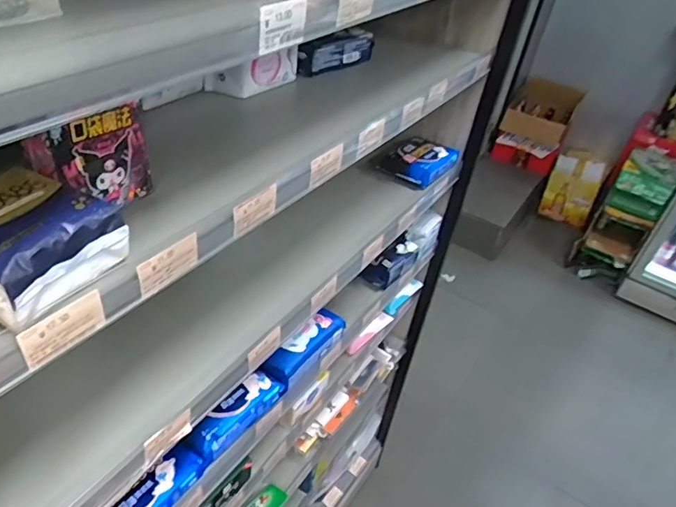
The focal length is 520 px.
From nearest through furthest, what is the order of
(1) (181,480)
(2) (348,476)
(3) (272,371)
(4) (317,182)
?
(4) (317,182) < (1) (181,480) < (3) (272,371) < (2) (348,476)

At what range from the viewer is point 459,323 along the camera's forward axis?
2.330 meters

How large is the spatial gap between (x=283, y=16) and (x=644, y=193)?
2.232m

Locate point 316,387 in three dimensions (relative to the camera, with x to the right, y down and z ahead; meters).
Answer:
(-0.036, 0.212, 0.833)

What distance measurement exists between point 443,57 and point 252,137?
1.257 ft

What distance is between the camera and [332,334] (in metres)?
0.776

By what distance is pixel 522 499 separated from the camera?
2.315 m

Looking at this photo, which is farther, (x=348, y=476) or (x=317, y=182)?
(x=348, y=476)

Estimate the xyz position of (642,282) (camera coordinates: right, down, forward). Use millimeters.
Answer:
(1266, 121, 2267)

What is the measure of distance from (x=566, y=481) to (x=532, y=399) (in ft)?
1.194

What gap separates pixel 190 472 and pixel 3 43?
1.601 ft

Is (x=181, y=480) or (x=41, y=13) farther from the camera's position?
(x=181, y=480)

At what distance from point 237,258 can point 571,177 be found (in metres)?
2.239

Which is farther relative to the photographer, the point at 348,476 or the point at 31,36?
the point at 348,476

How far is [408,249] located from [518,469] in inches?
70.51

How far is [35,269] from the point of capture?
298 millimetres

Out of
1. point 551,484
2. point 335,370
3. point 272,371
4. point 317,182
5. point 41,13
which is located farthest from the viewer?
point 551,484

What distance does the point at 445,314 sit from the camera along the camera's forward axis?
7.578ft

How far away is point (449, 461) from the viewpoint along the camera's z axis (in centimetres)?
235.9

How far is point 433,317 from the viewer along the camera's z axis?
2324 millimetres

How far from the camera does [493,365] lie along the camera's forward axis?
234.0 cm

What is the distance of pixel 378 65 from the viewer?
769mm

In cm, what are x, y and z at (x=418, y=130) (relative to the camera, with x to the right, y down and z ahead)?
(15.0, -22.9, 99.2)
